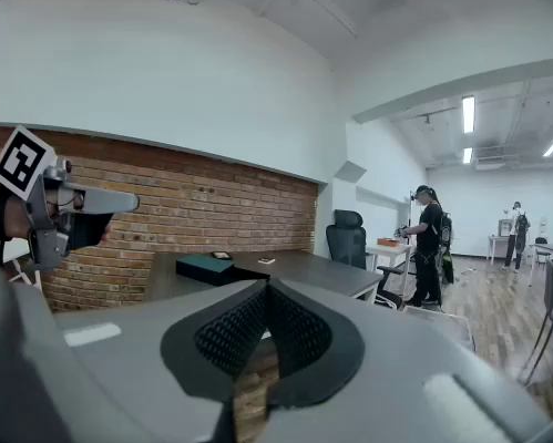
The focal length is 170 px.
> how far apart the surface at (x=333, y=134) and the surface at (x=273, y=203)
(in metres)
Roughly 0.93 m in a straight line.
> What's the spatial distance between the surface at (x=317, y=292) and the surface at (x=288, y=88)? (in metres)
I get 1.66 m.
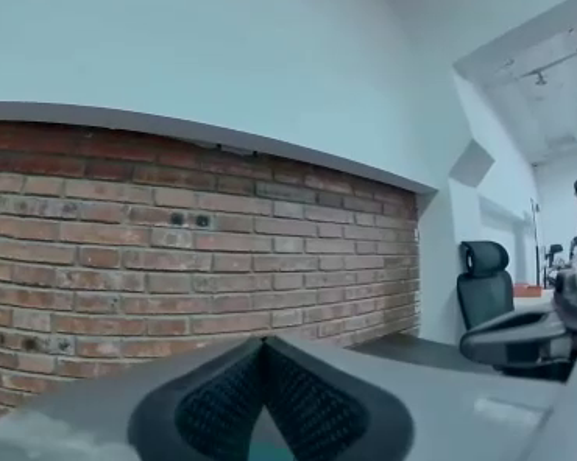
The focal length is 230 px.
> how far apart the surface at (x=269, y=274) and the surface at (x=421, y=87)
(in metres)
Roughly 1.26 m in a straight line.
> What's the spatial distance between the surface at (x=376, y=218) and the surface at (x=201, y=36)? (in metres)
I get 0.93 m.
